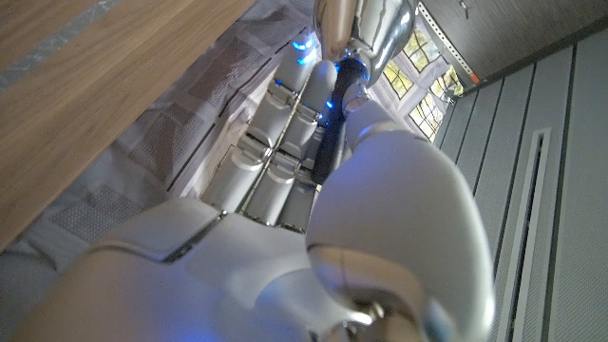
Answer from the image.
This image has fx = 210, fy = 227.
Tell me the distance from the camera to point <489, 174>. Tell me briefly.
1472 mm or so.
Tell me the distance from the camera to point <514, 32>. Tell me briefly.
1686 mm or so.
Tell me the distance from the camera to point <527, 16>. Tell me briefly.
1573 mm or so.
Tell me the distance from the camera to point <553, 177>. Tell me briefly.
1163 mm or so.
Tell me the distance from the camera to point <502, 327>. Tell me briefly.
947 mm or so.
Tell me the distance from the camera to point <555, 260>. Tell me briefly.
943 mm or so.
How far does the camera sit from point <211, 129>? Tell me briefly.
533 mm, roughly.
